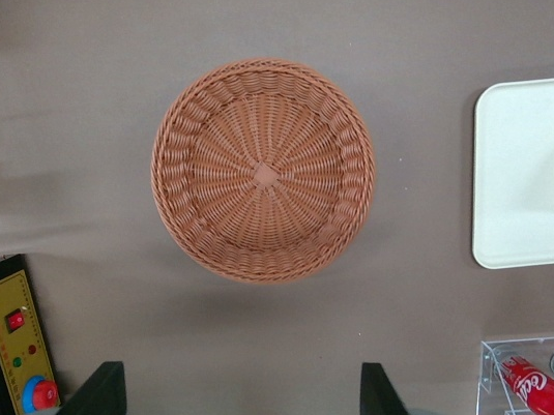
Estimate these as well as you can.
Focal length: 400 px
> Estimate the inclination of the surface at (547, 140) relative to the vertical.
90°.
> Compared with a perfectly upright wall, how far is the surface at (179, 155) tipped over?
33°.
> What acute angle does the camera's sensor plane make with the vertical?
82°.
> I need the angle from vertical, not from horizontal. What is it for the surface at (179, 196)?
34°.
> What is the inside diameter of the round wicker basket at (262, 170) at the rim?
10.8 in.
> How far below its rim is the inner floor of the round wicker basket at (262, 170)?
1.8 in.
